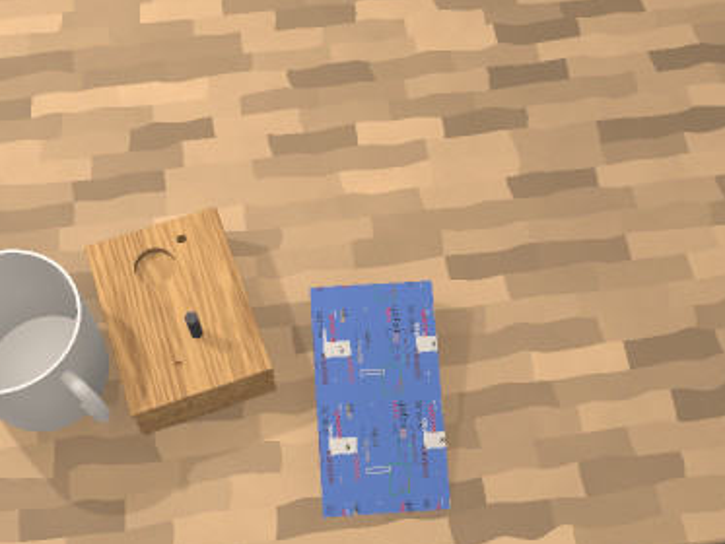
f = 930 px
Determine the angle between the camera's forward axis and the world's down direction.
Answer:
around 25 deg
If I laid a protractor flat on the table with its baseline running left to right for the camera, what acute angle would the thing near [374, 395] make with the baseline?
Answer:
around 86 deg
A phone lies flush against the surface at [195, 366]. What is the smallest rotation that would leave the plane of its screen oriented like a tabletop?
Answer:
around 0 deg
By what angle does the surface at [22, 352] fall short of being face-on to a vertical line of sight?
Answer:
around 0 deg
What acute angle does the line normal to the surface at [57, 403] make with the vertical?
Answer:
around 88 deg
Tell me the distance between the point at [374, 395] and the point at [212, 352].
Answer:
around 5 inches
